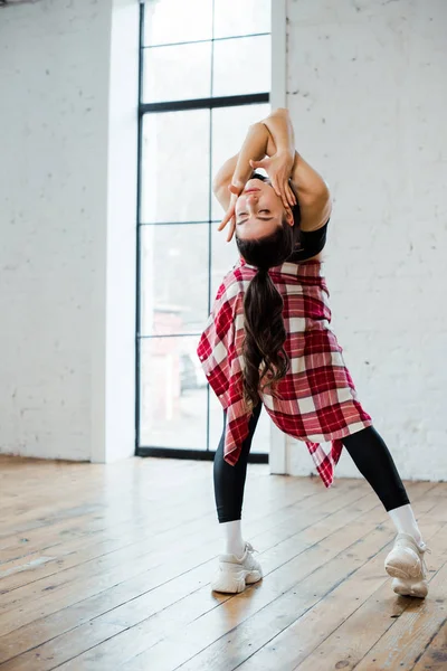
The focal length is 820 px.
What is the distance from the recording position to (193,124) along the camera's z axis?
15.6 ft

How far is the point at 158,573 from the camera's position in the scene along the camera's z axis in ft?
7.44

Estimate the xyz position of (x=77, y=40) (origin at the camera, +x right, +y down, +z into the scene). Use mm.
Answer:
(-832, -1680, 4664)

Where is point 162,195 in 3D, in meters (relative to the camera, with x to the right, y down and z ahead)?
(-0.36, -0.83, 4.82)

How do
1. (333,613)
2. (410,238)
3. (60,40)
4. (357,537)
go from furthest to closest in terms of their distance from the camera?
(60,40) > (410,238) > (357,537) > (333,613)

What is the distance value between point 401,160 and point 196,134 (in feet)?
4.26

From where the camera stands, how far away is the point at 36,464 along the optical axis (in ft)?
14.5

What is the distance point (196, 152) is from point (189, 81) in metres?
0.43

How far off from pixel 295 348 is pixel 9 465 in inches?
108

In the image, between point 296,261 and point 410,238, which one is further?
point 410,238

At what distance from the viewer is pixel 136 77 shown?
4809 millimetres

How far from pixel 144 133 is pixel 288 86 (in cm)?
106

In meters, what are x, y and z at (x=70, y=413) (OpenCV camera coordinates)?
(-0.86, 0.44, 4.64)

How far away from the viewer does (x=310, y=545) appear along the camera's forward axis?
2596 mm

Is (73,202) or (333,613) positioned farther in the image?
(73,202)

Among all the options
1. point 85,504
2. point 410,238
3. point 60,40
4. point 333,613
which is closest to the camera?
point 333,613

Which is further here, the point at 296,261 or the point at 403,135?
the point at 403,135

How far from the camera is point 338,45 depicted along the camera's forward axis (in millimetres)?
4109

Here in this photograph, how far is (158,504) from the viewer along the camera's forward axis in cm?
329

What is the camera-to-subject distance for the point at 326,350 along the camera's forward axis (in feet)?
6.79

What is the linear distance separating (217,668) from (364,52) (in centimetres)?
332

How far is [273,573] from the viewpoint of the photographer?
2270mm

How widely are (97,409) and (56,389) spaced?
30 cm
